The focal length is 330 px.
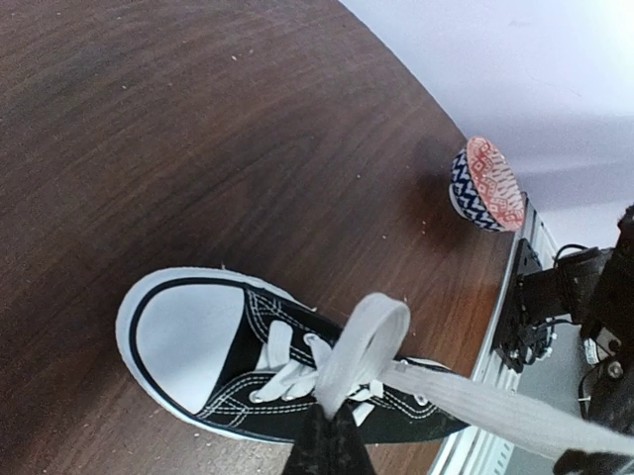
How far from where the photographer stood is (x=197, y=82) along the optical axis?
0.238 m

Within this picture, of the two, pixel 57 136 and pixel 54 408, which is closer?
pixel 54 408

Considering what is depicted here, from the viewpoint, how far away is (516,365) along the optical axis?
0.341 metres

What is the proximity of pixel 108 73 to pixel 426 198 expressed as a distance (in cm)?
32.4

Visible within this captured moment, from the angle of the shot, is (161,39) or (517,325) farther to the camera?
(517,325)

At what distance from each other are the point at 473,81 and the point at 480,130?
8.1 cm

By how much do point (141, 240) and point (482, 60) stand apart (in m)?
0.487

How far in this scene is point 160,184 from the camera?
20.2 cm

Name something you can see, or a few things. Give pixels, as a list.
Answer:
- white laces (365, 332)

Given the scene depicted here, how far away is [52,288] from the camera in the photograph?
0.484ft

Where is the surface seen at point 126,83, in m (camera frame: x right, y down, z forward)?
(-0.153, -0.126, 0.204)

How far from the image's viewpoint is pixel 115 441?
0.142m

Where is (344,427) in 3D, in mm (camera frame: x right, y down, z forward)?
(5, 46, 76)

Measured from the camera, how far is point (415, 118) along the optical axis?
385 mm

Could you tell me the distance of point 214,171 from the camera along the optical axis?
226 millimetres

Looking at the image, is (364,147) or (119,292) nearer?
(119,292)

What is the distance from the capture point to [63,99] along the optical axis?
17.4 centimetres

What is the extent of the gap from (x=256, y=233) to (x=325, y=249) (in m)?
0.056
